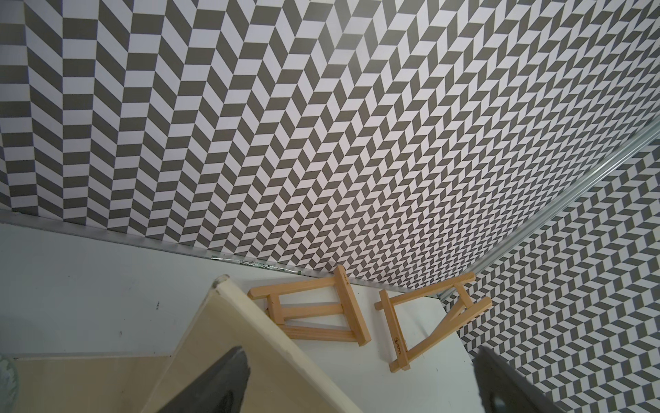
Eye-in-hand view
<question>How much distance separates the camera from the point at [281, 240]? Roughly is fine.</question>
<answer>54 centimeters</answer>
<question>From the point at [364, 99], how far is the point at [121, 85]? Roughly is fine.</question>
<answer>33 centimeters</answer>
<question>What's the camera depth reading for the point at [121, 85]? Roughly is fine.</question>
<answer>29 centimeters</answer>
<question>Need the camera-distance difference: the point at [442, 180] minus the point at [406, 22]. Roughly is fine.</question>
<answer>22 centimeters</answer>
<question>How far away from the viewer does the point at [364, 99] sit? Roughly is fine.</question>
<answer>38 centimeters</answer>
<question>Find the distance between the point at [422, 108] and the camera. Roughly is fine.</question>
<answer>41 centimeters</answer>
